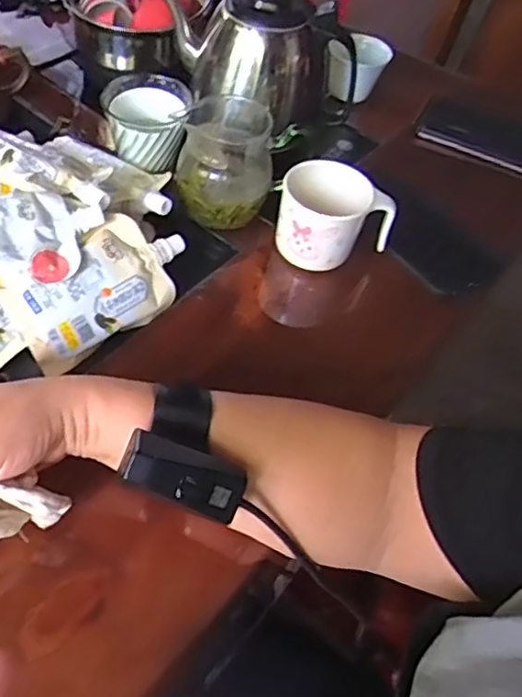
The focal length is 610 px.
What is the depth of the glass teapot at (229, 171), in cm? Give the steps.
Endpoints: (223, 95), (223, 230)
Real span ≈ 12.5 cm
Span in the image = 230 - 95 = 135 px
Distance = focal length · real span / span in the image = 610 · 12.5 / 135 = 56.5 cm
